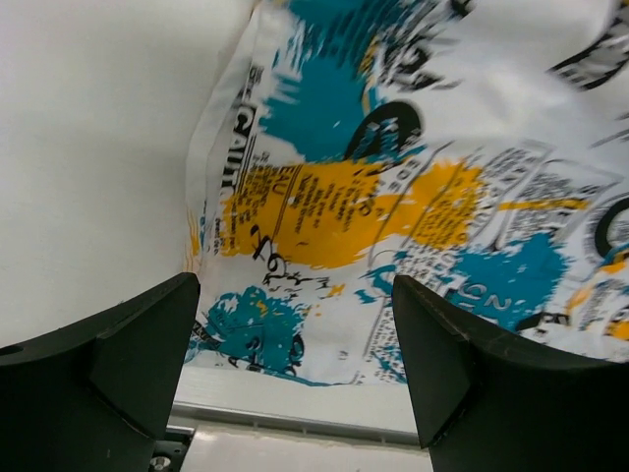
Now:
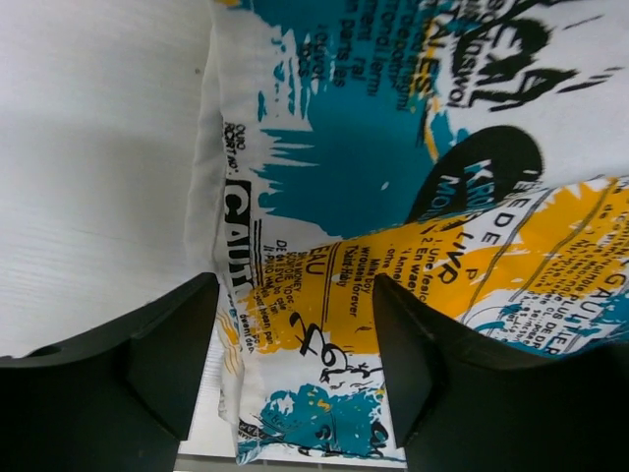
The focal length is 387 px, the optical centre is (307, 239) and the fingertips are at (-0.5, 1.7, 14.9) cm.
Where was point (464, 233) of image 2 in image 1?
[379, 181]
